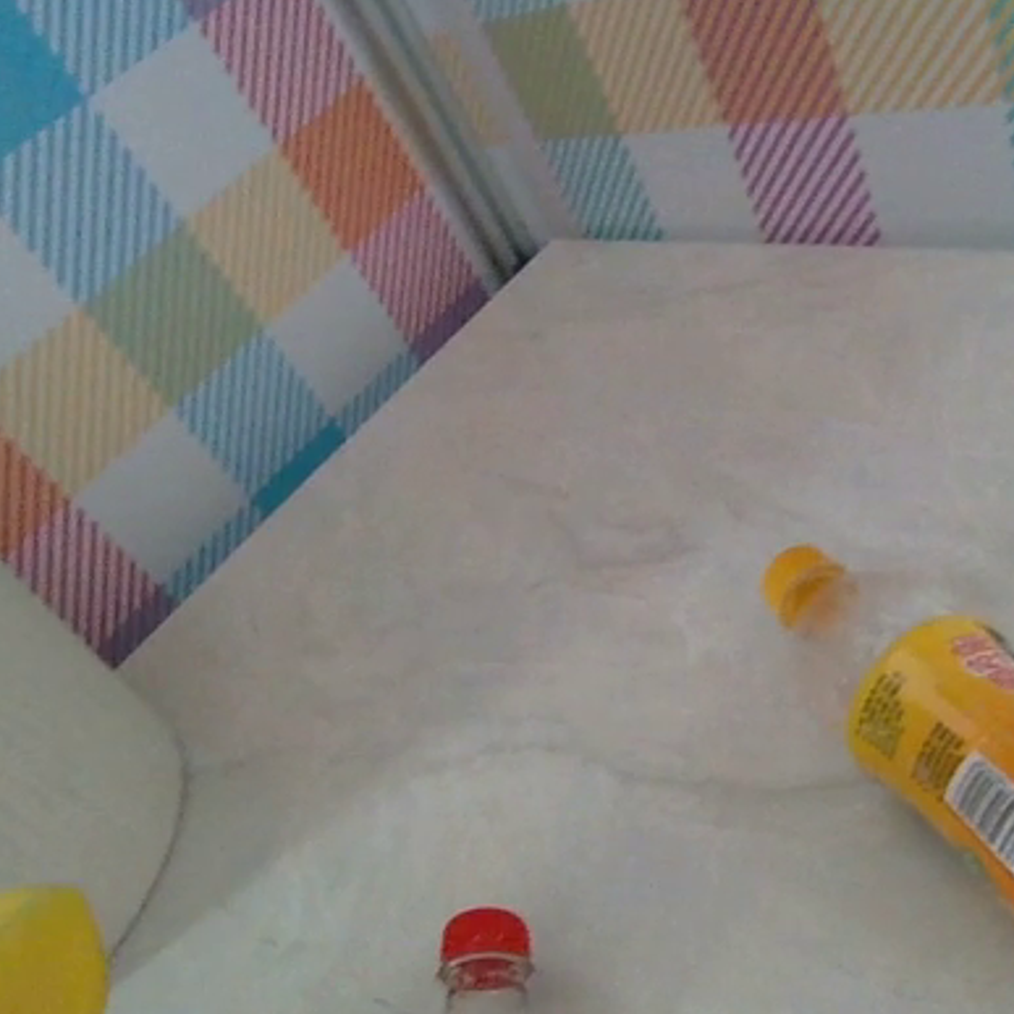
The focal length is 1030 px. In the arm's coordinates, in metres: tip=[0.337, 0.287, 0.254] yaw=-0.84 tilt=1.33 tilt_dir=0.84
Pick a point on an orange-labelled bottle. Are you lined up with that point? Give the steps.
Orange-labelled bottle: pixel (1002, 795)
Where the gripper would land if lowered vertically: below the picture
Error right in the picture ≈ 0.041 m
Error up in the picture ≈ 0.120 m
Picture right, in the arm's axes = (cos(yaw), sin(yaw)) = (cos(-0.84), sin(-0.84)) = (0.667, -0.745)
Picture up, in the arm's axes = (-sin(yaw), cos(yaw)) = (0.745, 0.667)
Move = error right × picture right + error up × picture up = 0.041 × (0.667, -0.745) + 0.120 × (0.745, 0.667) = (0.117, 0.049) m
New position = tip + move = (0.337, 0.287) + (0.117, 0.049) = (0.454, 0.336) m
Distance to move = √(0.117² + 0.049²) = 0.127 m
Lined up (within 0.02 m)? 0.127 ≥ 0.02, so no
